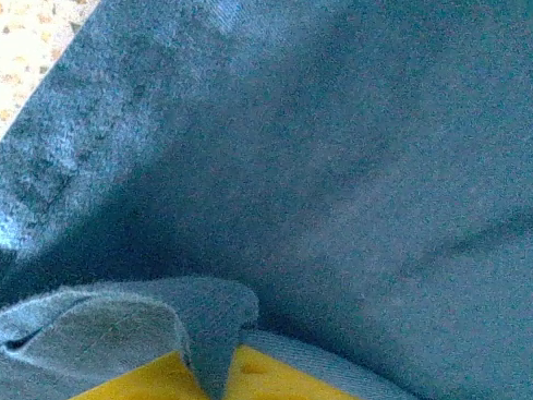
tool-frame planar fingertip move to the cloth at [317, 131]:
right 3.0 cm, up 3.7 cm
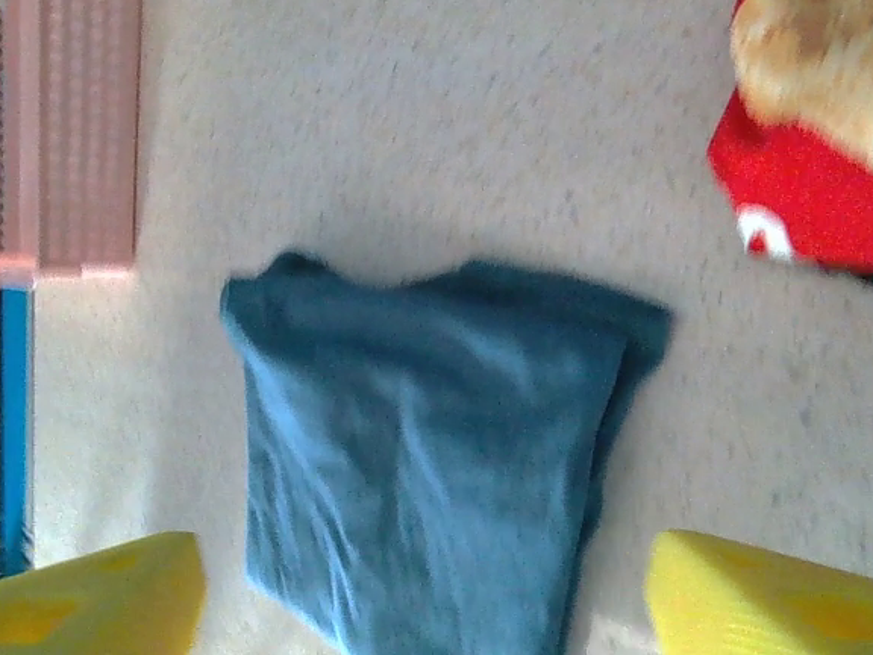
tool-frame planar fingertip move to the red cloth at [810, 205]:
right 12.1 cm, up 2.9 cm
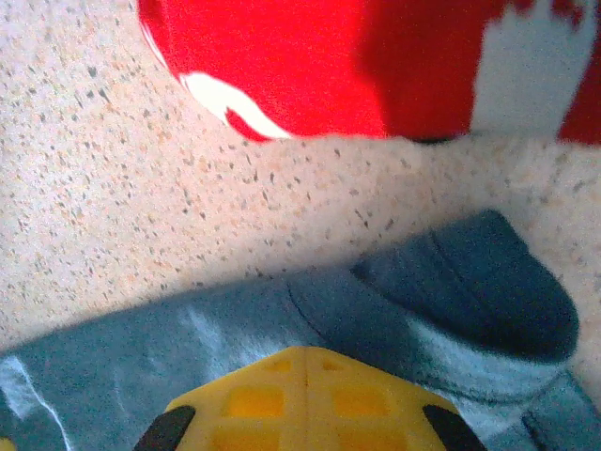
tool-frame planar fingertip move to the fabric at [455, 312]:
right 4.2 cm, up 0.5 cm
